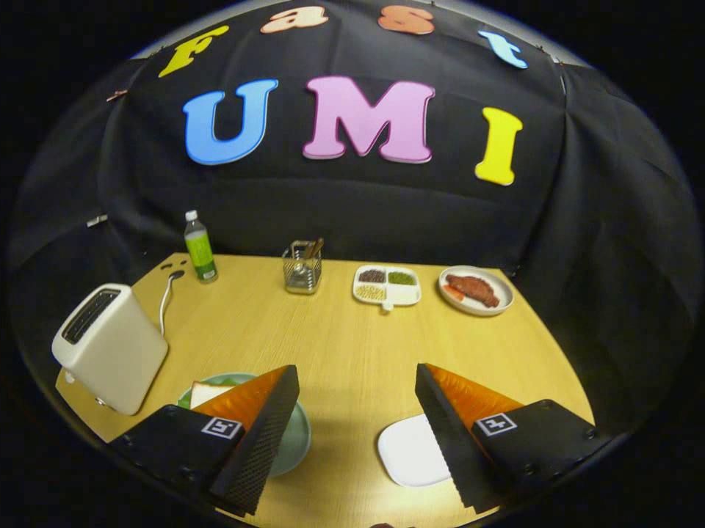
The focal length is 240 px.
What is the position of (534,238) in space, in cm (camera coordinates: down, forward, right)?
(-12.9, 77.1, 73.9)

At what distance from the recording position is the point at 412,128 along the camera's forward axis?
0.562m

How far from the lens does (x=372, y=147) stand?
0.598 m

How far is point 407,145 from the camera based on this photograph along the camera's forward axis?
59.0 centimetres

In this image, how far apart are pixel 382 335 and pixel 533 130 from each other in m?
0.911

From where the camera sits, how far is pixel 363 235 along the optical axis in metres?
0.740

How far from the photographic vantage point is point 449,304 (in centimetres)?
53.4

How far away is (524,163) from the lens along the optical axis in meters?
0.602

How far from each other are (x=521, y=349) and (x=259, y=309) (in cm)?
56.9

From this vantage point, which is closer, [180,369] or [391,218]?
[180,369]

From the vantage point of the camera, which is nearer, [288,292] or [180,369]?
[180,369]

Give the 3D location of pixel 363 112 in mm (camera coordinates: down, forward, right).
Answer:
(-481, 538, 25)

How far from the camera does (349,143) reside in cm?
59.2

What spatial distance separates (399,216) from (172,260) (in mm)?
813

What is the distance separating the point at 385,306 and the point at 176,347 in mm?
451

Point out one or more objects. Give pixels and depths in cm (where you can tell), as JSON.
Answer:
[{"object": "white tray", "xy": [408, 454]}, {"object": "white toaster", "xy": [107, 344]}, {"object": "wooden table", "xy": [339, 344], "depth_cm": 41.1}, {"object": "green plate", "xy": [294, 440], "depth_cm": 21.9}, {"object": "green bottle", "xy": [200, 250], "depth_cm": 54.3}, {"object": "wire utensil holder", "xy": [303, 268]}]

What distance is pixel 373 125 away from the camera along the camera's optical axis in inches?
22.05
